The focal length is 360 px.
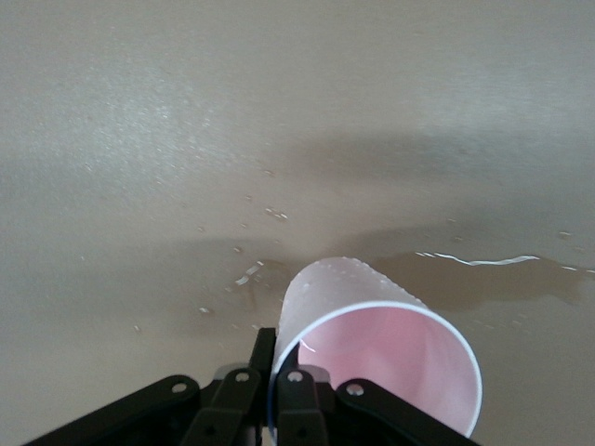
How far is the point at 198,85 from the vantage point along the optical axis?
0.245 meters

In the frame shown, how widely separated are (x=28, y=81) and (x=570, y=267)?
41.9 cm

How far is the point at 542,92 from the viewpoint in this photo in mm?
251

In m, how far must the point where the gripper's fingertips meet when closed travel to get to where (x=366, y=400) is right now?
0.068

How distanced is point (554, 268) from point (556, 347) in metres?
0.070

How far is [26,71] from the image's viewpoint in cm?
24.0

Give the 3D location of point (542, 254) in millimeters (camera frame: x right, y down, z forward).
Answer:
(188, 21, 278)

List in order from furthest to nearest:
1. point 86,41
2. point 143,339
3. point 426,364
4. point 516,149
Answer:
point 143,339 > point 516,149 > point 86,41 > point 426,364

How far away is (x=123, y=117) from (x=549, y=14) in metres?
0.297

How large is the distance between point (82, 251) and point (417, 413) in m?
0.263

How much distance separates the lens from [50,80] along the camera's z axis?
24.2cm

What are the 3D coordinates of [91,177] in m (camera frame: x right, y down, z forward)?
(-0.150, -0.035, 0.258)

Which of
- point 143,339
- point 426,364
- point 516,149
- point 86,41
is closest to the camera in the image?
point 426,364

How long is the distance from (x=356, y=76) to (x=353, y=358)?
0.614 ft

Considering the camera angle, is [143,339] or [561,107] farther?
[143,339]

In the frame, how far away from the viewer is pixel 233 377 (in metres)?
0.117

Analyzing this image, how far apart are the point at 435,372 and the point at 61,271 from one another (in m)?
0.269

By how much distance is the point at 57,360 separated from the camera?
29.0cm

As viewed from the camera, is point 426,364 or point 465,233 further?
point 465,233

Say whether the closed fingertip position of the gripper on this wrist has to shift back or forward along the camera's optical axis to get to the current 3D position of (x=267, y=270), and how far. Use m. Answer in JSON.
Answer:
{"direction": "forward", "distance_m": 0.112}

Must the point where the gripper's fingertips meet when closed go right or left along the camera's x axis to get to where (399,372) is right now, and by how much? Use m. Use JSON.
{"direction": "right", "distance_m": 0.066}

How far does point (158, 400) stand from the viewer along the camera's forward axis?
0.337ft

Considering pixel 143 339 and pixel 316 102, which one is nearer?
pixel 316 102

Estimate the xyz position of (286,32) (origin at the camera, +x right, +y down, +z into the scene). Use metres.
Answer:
(-0.009, -0.130, 0.239)

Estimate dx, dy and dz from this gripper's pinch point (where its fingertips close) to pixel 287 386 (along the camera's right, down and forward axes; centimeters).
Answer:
(0.6, -1.2, -5.1)

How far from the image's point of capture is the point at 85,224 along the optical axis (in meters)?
0.265

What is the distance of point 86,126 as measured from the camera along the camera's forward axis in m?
0.250
